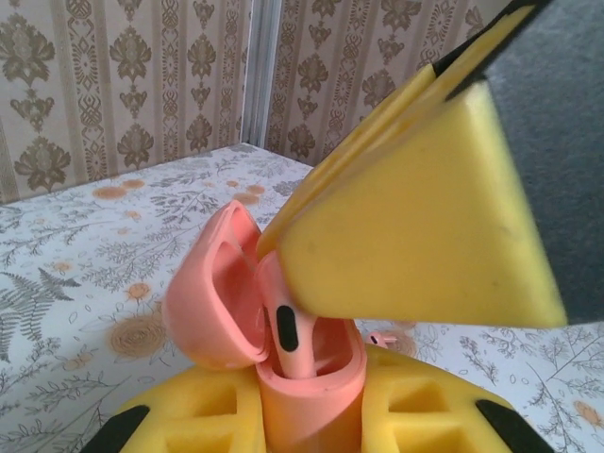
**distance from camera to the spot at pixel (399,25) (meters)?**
0.611 m

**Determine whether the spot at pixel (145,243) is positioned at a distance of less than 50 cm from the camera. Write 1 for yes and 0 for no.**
1

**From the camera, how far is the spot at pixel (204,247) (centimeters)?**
6.9 cm

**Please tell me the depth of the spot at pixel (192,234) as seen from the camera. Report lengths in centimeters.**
43.6 cm

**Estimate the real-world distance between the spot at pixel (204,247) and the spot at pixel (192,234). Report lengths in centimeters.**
38.5 cm

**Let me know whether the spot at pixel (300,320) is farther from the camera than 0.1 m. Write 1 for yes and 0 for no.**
0

